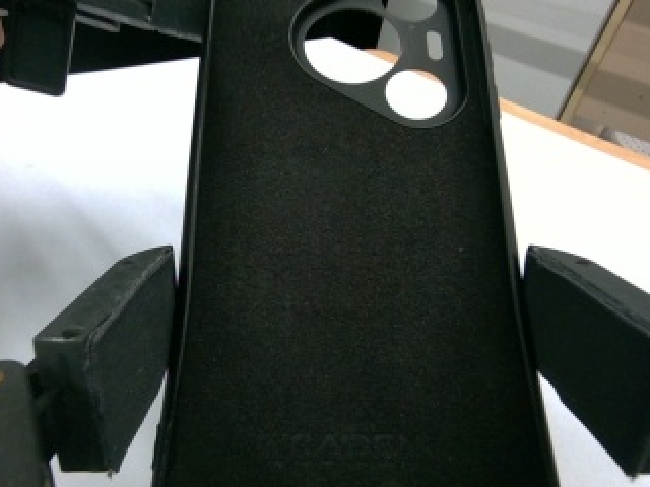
Q1. how much further back is point (561,197) compared to point (321,416)
A: 0.236 metres
B: 0.125 metres
A1. A

Q2. What's the depth to point (514,141)?
A: 0.382 metres
B: 0.883 metres
C: 0.251 metres
D: 0.581 metres
A2. A

Q3. Which is the more faraway one, point (321,358) or point (423,84)?
A: point (321,358)
B: point (423,84)
A3. B

Q4. Point (360,218) — depth?
A: 0.047 metres
B: 0.098 metres
A4. B

Q5. How far off is point (514,141) from point (321,358)?
A: 0.356 metres
B: 0.721 metres
C: 0.507 metres
A5. A

Q6. How far into the scene is point (567,317), counting from the camera?
A: 0.152 metres
B: 0.075 metres
A6. B

Q7. Compute the norm of the vector from point (561,197) to point (423,84).
A: 0.109 metres
B: 0.405 metres
C: 0.057 metres
D: 0.210 metres
A7. D

